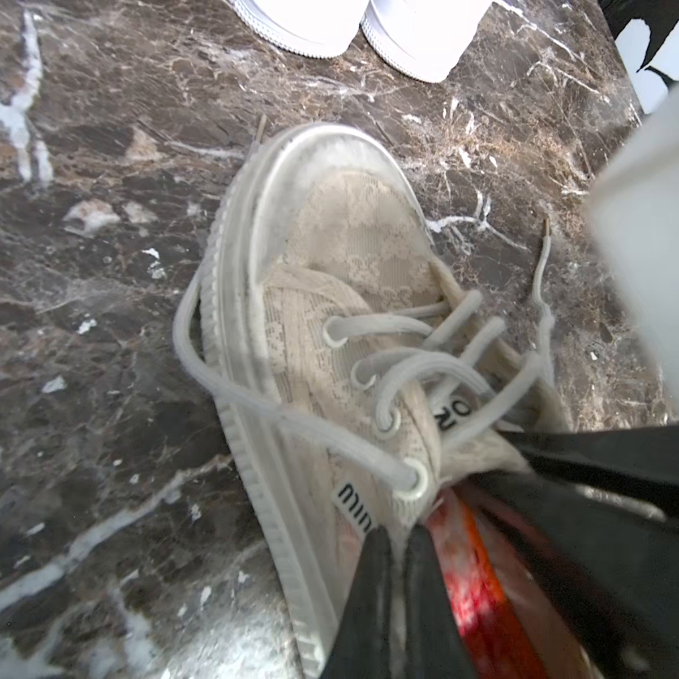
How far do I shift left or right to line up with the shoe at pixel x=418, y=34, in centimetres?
About 1.9 centimetres to the right.
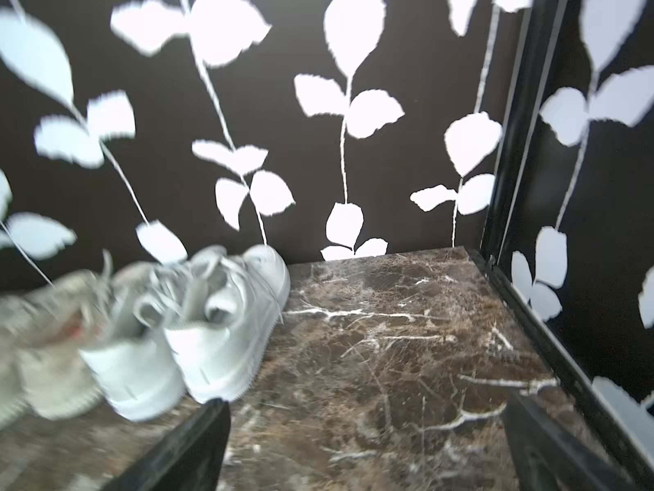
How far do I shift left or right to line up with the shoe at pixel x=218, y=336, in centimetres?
About 16.4 centimetres to the left.
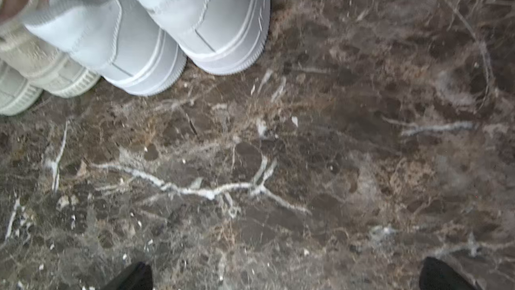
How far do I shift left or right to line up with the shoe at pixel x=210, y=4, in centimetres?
About 5.1 centimetres to the left.
